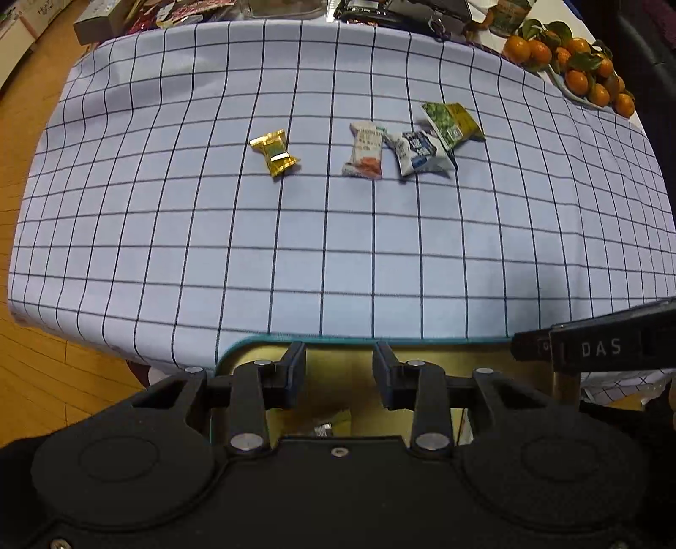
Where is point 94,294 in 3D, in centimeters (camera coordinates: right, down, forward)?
(-24.7, 1.9, 24.3)

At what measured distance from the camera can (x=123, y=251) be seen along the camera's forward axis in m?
0.255

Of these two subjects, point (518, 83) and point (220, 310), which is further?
point (518, 83)

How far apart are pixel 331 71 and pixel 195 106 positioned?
0.158 metres

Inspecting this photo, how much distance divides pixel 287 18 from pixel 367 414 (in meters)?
0.477

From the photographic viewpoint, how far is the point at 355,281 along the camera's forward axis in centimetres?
25.9

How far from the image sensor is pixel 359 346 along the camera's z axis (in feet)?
0.740

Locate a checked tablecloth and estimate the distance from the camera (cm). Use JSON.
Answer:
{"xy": [338, 236], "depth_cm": 26.6}

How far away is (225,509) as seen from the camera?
0.040 m

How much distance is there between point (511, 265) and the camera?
0.268 meters

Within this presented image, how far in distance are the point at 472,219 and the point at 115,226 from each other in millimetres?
355

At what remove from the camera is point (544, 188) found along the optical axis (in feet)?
0.943

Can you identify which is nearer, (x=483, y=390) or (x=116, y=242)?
(x=483, y=390)

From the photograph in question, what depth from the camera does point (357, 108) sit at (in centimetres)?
29.5

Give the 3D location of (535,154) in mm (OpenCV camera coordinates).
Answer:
(224, -140, 296)

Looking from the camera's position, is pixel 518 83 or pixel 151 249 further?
pixel 518 83

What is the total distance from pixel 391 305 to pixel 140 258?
23.4cm

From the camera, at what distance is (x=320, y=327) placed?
249 mm

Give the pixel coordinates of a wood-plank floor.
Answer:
(38, 380)
